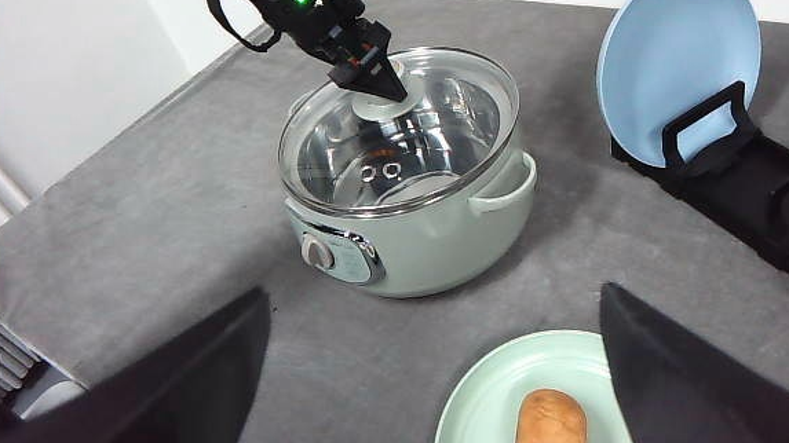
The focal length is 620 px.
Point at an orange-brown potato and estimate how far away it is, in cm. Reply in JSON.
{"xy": [551, 440], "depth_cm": 43.9}
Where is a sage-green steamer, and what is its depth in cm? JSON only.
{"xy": [450, 227], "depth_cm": 53.9}
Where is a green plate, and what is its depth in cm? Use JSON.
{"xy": [478, 420], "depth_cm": 50.4}
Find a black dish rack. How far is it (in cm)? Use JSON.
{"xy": [781, 200], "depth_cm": 54.0}
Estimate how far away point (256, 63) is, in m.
1.047
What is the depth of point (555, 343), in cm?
53.0
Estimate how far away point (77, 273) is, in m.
0.756
